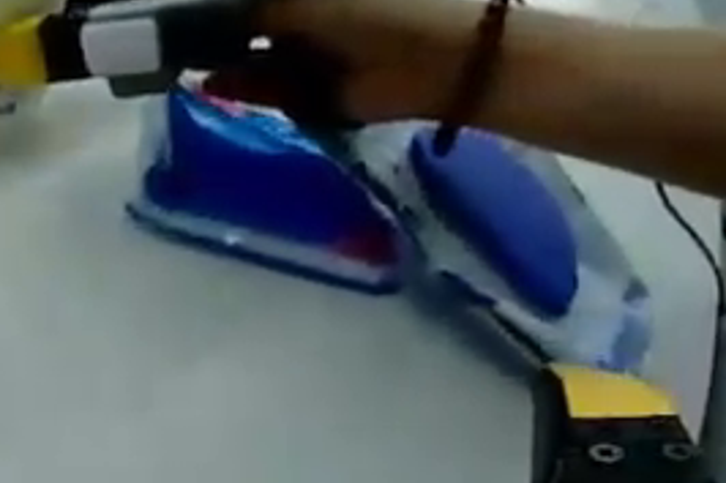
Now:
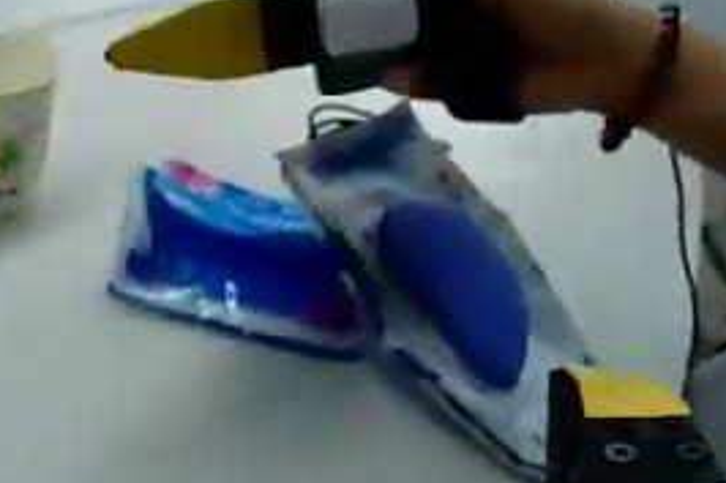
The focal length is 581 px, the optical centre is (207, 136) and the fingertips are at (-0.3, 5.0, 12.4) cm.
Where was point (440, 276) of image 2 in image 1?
[483, 200]
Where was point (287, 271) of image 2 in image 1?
[318, 195]
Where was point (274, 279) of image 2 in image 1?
[304, 203]
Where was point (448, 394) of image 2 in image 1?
[504, 318]
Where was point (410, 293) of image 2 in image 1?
[452, 217]
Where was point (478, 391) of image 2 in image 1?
[535, 316]
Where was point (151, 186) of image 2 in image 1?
[173, 99]
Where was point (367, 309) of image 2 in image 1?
[405, 235]
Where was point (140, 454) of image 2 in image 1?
[152, 391]
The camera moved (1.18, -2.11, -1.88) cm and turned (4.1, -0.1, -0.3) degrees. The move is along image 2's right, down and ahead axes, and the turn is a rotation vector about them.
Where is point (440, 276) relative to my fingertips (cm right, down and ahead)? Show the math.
Match in image 1: (483, 200)
Lens distortion: noticeable, but triangulation still works here
With the camera's turn undone = (483, 200) rotated by (-4.1, 0.1, 0.3) degrees = (487, 244)
Disparity in x = 487 − 440 = 47 px
Pixels from centre = 487 − 207 = 280 px
Depth = (focal length × move right − pixels from centre × move ahead) ÷ disparity = (581 × 1.18 − 280 × (-1.88)) ÷ 47 = (685.58 − (-526.4)) ÷ 47 = 1211.98 ÷ 47 = 25.8 cm
Right of the camera ≈ 11.2 cm
Down from the camera ≈ 6.8 cm
Offset = (right, down, depth) − fingertips = (11.2, 6.8, 25.8) − (-0.3, 5.0, 12.4) = (11.5, 1.8, 13.4) cm
Would the fingertips close on that exact spot? no
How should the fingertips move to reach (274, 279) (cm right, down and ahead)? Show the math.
Match in image 1: (304, 203)
Lens distortion: too large to triangulate
Estimated depth ≈ 28.9 cm
Right of the camera ≈ 3.4 cm
Down from the camera ≈ 7.3 cm
Offset = (right, down, depth) − fingertips = (3.4, 7.3, 28.9) − (-0.3, 5.0, 12.4) = (3.7, 2.3, 16.5) cm
Would the fingertips close on that exact spot? no
